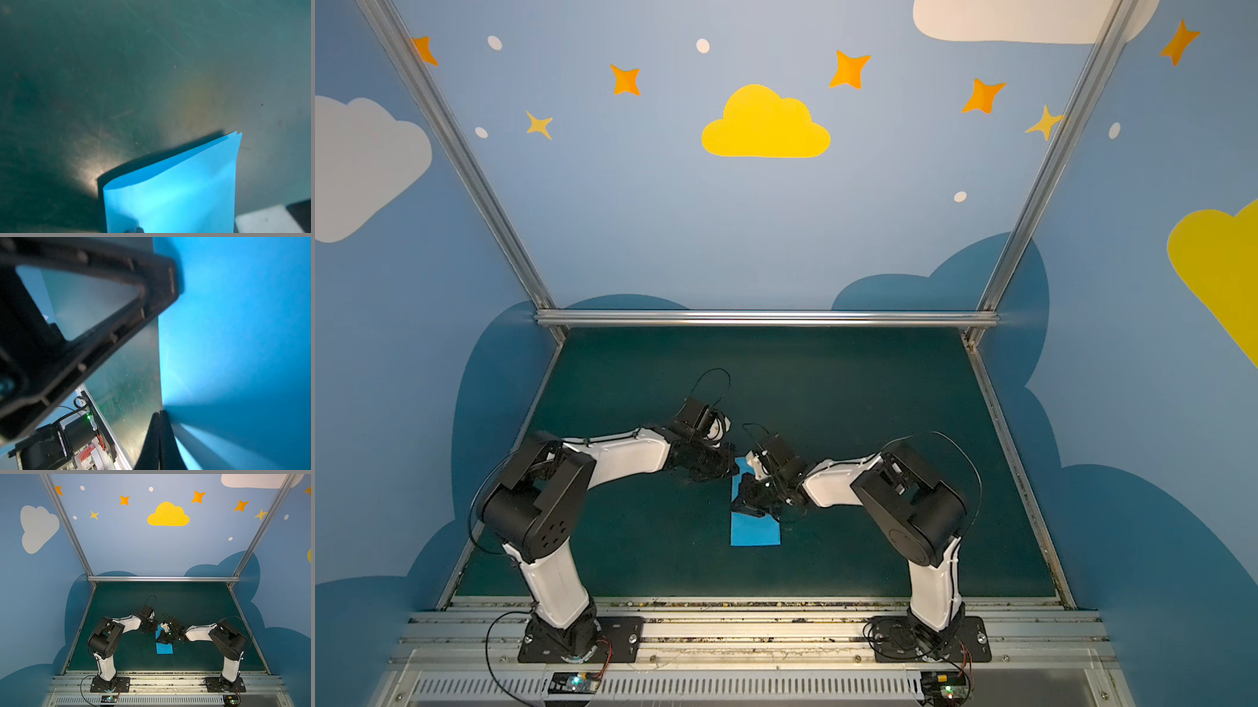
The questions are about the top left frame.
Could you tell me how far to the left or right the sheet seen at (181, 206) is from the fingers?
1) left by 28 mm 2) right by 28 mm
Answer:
2
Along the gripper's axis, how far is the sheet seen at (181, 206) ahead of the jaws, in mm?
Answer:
12 mm
